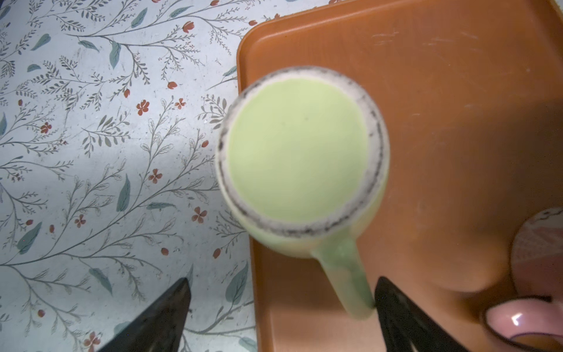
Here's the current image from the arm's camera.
Relative to the camera, point column 326, row 19 sits at a depth of 0.199 m.
The green mug at column 298, row 153 is at a depth of 0.067 m.
Checking point column 252, row 180 against point column 195, row 34, the one with less depth is point column 252, row 180.
Point column 297, row 85 has a depth from the camera of 0.071 m.
Of point column 465, row 269 and point column 143, row 255, the one farther from the camera is point column 143, row 255.
In this image, the depth of point column 429, row 23 is roughly 0.183 m.
